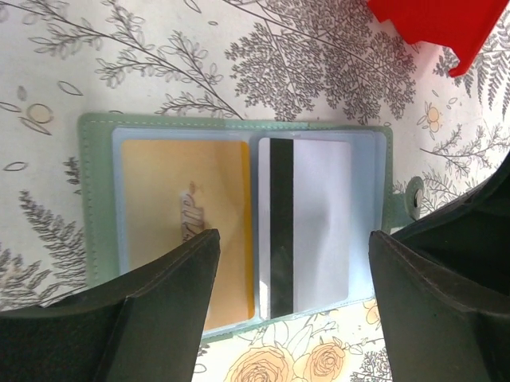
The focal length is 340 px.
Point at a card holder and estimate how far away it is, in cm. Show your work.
Position in the image: (282, 183)
Opposite edges: (229, 332), (238, 121)
Size in pixels = sqrt((238 - 229)^2 + (332 - 121)^2) = 211 px
Physical size: about 10.4 cm
Depth = focal length * physical size / size in pixels = 340 * 10.4 / 211 = 16.8 cm
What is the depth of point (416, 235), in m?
0.168
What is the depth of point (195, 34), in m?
0.152
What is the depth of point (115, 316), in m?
0.067
